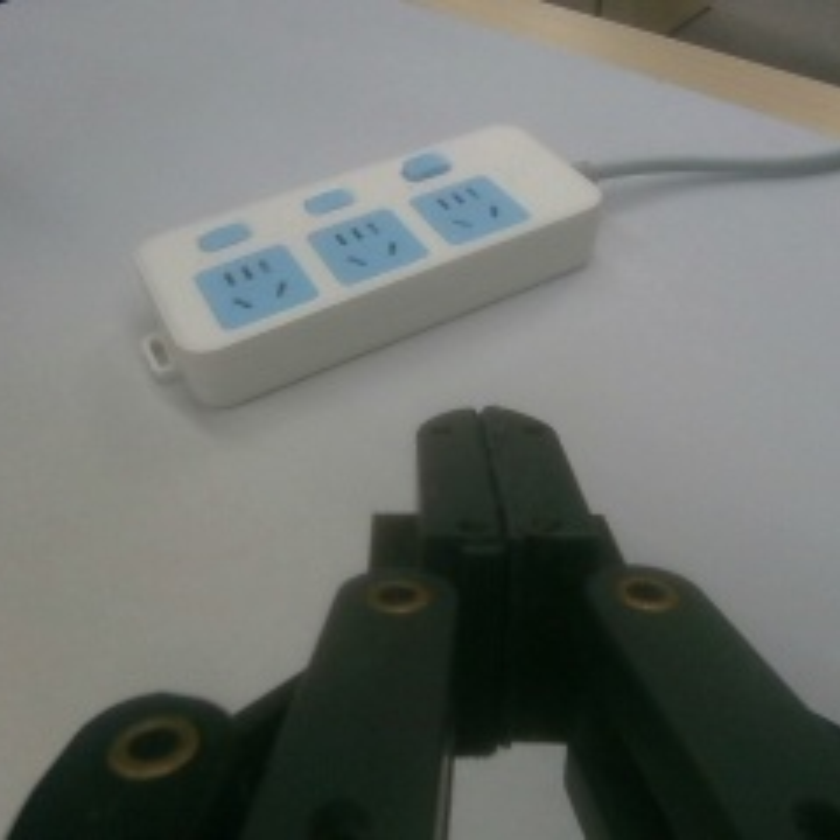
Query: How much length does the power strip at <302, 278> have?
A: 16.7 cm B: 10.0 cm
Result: A
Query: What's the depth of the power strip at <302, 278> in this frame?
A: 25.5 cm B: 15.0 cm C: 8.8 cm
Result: A
